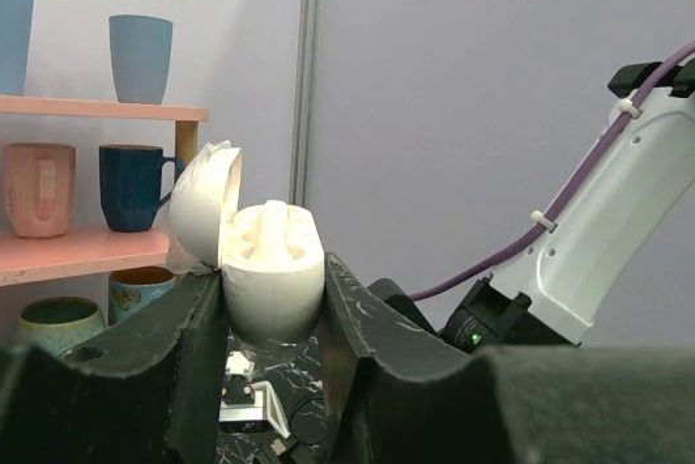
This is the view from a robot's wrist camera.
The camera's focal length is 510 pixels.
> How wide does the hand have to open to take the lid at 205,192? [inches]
0.7 inches
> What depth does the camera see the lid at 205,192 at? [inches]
4.6 inches
